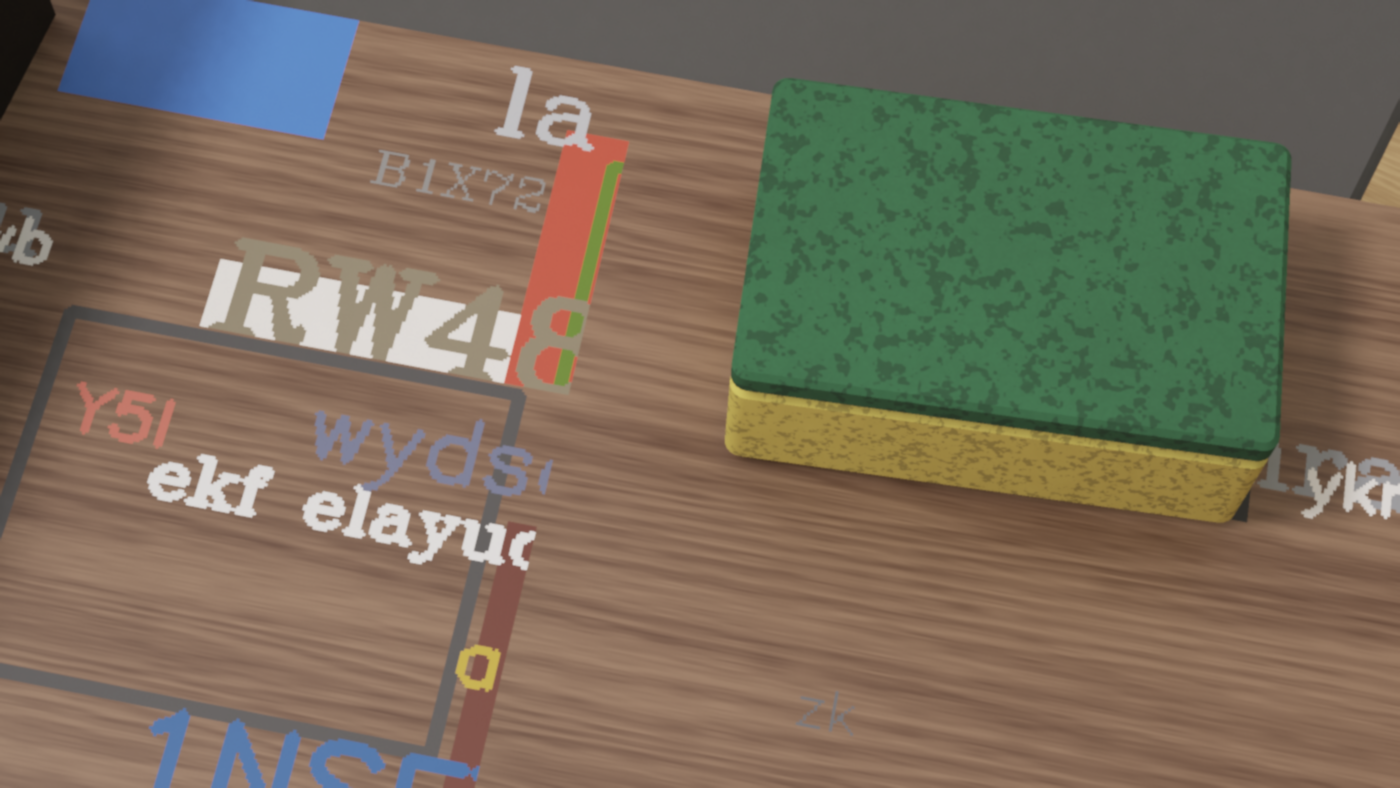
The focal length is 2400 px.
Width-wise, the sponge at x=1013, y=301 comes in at 8.5 centimetres.
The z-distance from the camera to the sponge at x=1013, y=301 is 37.7 centimetres.
